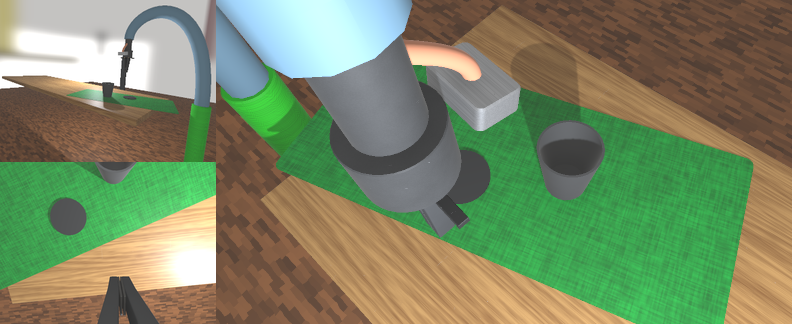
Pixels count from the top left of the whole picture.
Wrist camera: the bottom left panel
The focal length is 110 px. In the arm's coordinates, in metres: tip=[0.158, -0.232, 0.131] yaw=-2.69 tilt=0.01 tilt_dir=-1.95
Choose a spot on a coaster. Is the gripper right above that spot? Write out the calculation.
Coaster: at (68, 216)
Going straight down, the gripper lands at: (113, 250)
Offset right in the image ≈ -0.107 m
Offset up in the image ≈ 0.085 m
Image right, in the arm's axes = (cos(yaw), sin(yaw)) = (cos(-2.69), sin(-2.69)) = (-0.900, -0.436)
Image up, in the arm's axes = (-sin(yaw), cos(yaw)) = (0.436, -0.900)
Move = offset right · image right + offset up · image up = -0.107 · (-0.900, -0.436) + 0.085 · (0.436, -0.900) = (0.133, -0.030) m
Goal = tip + move = (0.158, -0.232) + (0.133, -0.030) = (0.291, -0.262) m
Distance to move = √(0.133² + (-0.030)²) = 0.136 m
Lined up (within 0.02 m)? 0.136 ≥ 0.02, so no
